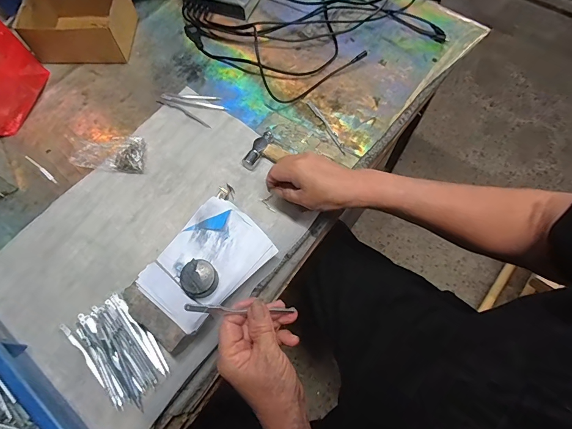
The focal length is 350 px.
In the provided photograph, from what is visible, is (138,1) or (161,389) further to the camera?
(138,1)

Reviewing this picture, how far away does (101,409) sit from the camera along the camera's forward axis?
1.221 feet

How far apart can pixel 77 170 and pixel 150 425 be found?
0.35 metres

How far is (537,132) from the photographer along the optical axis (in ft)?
3.61

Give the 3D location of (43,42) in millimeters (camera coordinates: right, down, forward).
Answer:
(-373, -265, 525)

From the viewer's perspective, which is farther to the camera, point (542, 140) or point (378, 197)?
point (542, 140)

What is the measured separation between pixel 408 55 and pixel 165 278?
1.639ft

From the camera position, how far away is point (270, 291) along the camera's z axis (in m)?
0.43

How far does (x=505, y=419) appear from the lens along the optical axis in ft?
0.71

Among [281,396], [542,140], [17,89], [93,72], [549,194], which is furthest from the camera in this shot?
[542,140]

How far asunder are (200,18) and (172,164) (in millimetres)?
270

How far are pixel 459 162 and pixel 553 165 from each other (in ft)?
0.85

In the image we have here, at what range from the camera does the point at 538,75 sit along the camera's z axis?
1.17m

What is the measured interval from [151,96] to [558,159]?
1.13 meters

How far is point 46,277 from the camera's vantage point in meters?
0.43

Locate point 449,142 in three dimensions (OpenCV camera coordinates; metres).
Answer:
(0.505, -0.223, 1.106)

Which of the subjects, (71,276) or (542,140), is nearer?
(71,276)

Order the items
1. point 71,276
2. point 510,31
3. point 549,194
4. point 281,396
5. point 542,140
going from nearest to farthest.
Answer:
point 281,396 < point 549,194 < point 71,276 < point 542,140 < point 510,31

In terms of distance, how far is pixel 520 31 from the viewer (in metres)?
1.25

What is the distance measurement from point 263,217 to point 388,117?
9.53 inches

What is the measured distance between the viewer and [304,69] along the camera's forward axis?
1.858 feet

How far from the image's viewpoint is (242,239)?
0.41m

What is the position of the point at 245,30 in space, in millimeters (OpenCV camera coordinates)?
(-66, -292, 556)
